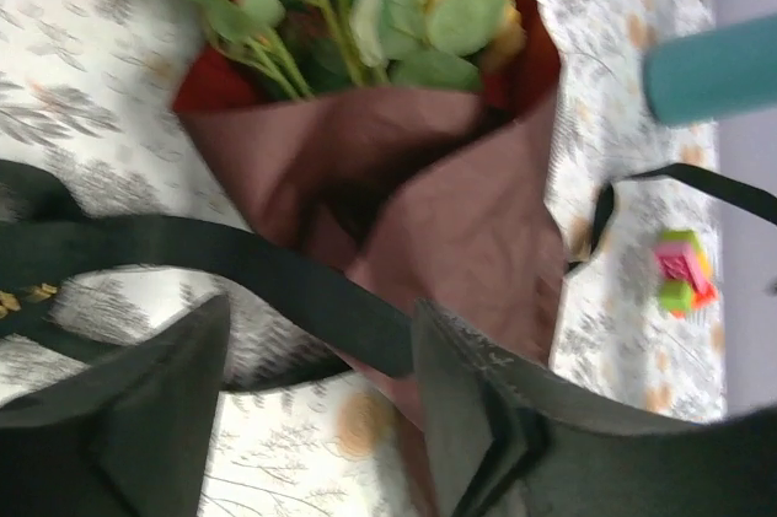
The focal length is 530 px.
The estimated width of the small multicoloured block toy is 5.0 cm.
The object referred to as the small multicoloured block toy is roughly 8.7 cm long.
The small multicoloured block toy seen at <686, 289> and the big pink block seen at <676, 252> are 4.3 cm apart.
